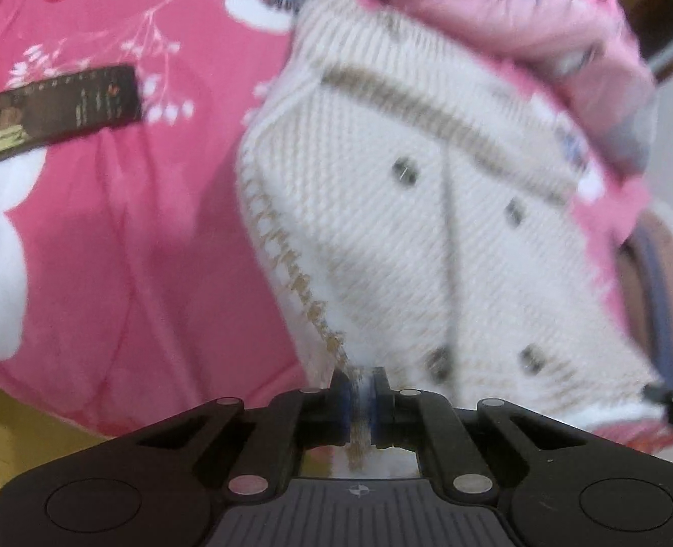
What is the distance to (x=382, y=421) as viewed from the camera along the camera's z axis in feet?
0.324

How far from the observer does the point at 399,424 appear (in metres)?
0.097

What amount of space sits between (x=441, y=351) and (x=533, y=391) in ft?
0.321

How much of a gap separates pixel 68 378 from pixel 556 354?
15.23 inches

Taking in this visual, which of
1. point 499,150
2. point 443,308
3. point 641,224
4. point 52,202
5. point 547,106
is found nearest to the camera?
point 52,202

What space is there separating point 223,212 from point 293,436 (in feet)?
0.644

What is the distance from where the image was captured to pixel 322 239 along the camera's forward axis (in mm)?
260

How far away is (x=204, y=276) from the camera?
8.92 inches

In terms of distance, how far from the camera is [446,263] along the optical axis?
299 millimetres

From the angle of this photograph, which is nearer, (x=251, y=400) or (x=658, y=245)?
(x=251, y=400)

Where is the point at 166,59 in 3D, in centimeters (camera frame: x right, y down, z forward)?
(-15.5, -19.3, 28.1)

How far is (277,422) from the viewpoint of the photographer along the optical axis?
8.6 centimetres

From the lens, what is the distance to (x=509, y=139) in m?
0.429

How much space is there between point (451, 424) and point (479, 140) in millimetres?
372

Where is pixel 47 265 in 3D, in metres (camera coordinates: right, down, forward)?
(-0.177, -0.006, 0.184)

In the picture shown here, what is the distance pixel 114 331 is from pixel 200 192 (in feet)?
0.356

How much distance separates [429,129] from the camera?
0.366 meters

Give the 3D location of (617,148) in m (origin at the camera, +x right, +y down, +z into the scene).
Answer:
(0.613, -0.285, 0.642)

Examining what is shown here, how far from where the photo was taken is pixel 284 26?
377 mm

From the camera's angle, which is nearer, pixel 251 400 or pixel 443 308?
pixel 251 400

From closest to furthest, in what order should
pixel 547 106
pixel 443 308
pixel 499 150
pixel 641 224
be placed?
pixel 443 308 < pixel 499 150 < pixel 641 224 < pixel 547 106

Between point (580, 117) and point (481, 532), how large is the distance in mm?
893

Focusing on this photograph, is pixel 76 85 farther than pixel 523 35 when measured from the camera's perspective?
No
